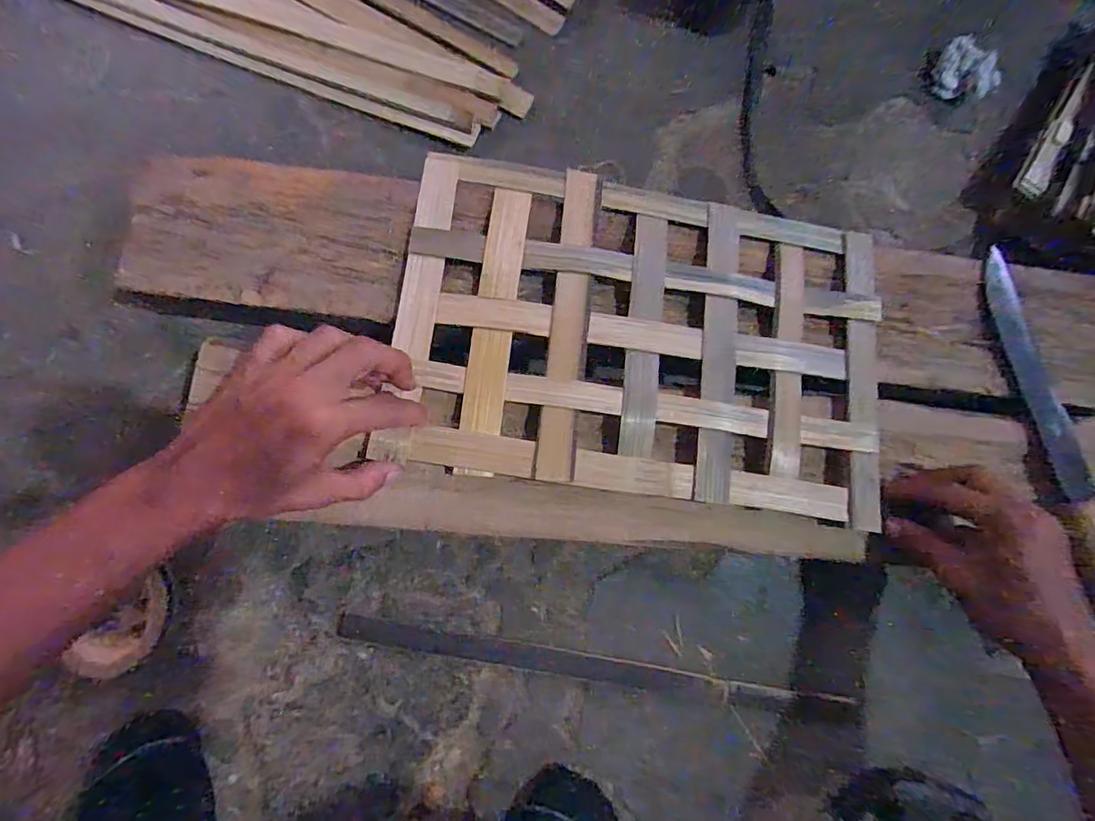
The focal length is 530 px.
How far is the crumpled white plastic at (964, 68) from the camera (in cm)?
47.9
